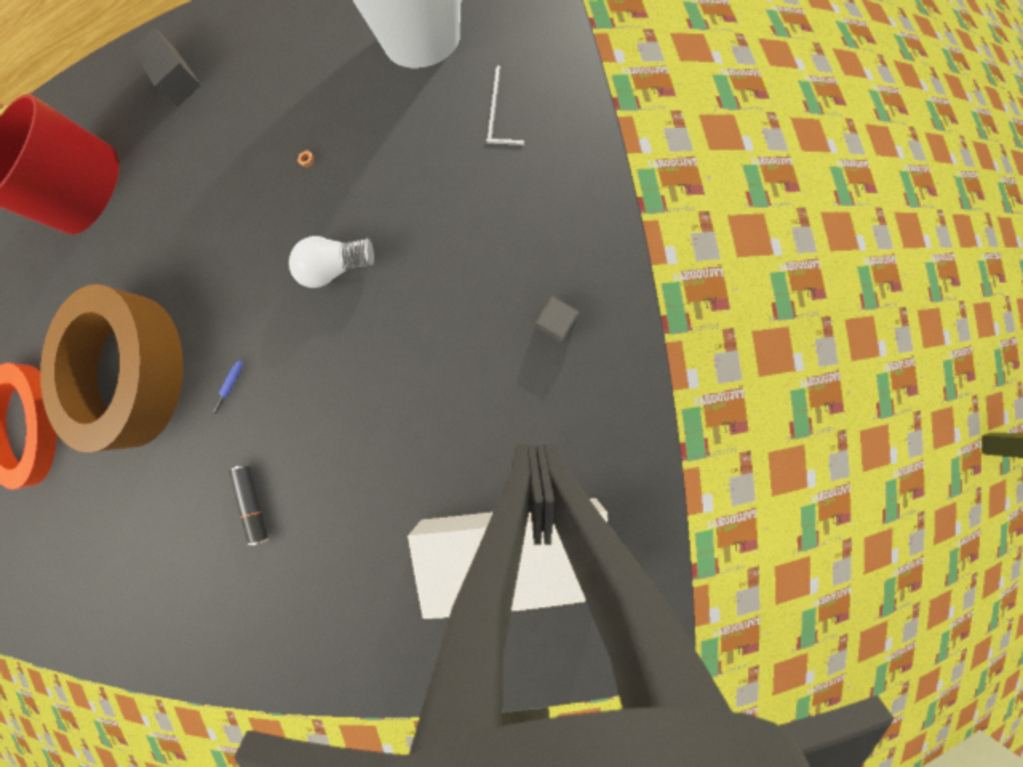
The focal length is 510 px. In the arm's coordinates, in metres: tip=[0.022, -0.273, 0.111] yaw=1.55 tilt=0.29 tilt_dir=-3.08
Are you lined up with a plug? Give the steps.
Plug: pixel (229, 384)
Spot straight below the gripper: (528, 437)
Error right in the image ≈ -0.194 m
Error up in the image ≈ 0.032 m
Image right, in the arm's axes = (cos(yaw), sin(yaw)) = (cos(1.55), sin(1.55)) = (0.021, 1.000)
Image up, in the arm's axes = (-sin(yaw), cos(yaw)) = (-1.000, 0.021)
Move = error right × image right + error up × image up = -0.194 × (0.021, 1.000) + 0.032 × (-1.000, 0.021) = (-0.036, -0.193) m
Target = tip + move = (0.022, -0.273) + (-0.036, -0.193) = (-0.014, -0.466) m
Length of the move = √((-0.036)² + (-0.193)²) = 0.196 m
Lined up (within 0.02 m)? 0.196 ≥ 0.02, so no
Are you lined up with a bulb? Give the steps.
Bulb: pixel (326, 259)
Spot straight below the gripper: (528, 437)
Error right in the image ≈ -0.117 m
Error up in the image ≈ 0.104 m
Image right, in the arm's axes = (cos(yaw), sin(yaw)) = (cos(1.55), sin(1.55)) = (0.021, 1.000)
Image up, in the arm's axes = (-sin(yaw), cos(yaw)) = (-1.000, 0.021)
Move = error right × image right + error up × image up = -0.117 × (0.021, 1.000) + 0.104 × (-1.000, 0.021) = (-0.106, -0.115) m
Target = tip + move = (0.022, -0.273) + (-0.106, -0.115) = (-0.084, -0.388) m
Length of the move = √((-0.106)² + (-0.115)²) = 0.156 m
Lined up (within 0.02 m)? 0.156 ≥ 0.02, so no
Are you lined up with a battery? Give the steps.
Battery: pixel (248, 505)
Spot straight below the gripper: (528, 437)
Error right in the image ≈ -0.176 m
Error up in the image ≈ -0.046 m
Image right, in the arm's axes = (cos(yaw), sin(yaw)) = (cos(1.55), sin(1.55)) = (0.021, 1.000)
Image up, in the arm's axes = (-sin(yaw), cos(yaw)) = (-1.000, 0.021)
Move = error right × image right + error up × image up = -0.176 × (0.021, 1.000) + (-0.046) × (-1.000, 0.021) = (0.042, -0.177) m
Target = tip + move = (0.022, -0.273) + (0.042, -0.177) = (0.064, -0.450) m
Length of the move = √(0.042² + (-0.177)²) = 0.182 m
Lined up (within 0.02 m)? 0.182 ≥ 0.02, so no
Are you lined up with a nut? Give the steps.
Nut: pixel (309, 162)
Spot straight below the gripper: (528, 437)
Error right in the image ≈ -0.146 m
Error up in the image ≈ 0.182 m
Image right, in the arm's axes = (cos(yaw), sin(yaw)) = (cos(1.55), sin(1.55)) = (0.021, 1.000)
Image up, in the arm's axes = (-sin(yaw), cos(yaw)) = (-1.000, 0.021)
Move = error right × image right + error up × image up = -0.146 × (0.021, 1.000) + 0.182 × (-1.000, 0.021) = (-0.185, -0.142) m
Target = tip + move = (0.022, -0.273) + (-0.185, -0.142) = (-0.163, -0.415) m
Length of the move = √((-0.185)² + (-0.142)²) = 0.233 m
Lined up (within 0.02 m)? 0.233 ≥ 0.02, so no
